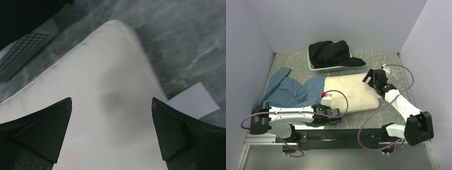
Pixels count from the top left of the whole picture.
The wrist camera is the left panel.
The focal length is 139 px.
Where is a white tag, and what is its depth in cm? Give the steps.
Pixel: (192, 101)
Edge pixels: (184, 90), (200, 117)
Size in the image = √((200 - 184)² + (117 - 90)²) = 31 px
Physical size ≈ 5.1 cm
Distance from the camera = focal length · physical size / size in the image = 139 · 5.1 / 31 = 22.9 cm
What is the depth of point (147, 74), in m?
0.189
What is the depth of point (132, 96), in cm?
19.4
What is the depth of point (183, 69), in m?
0.237
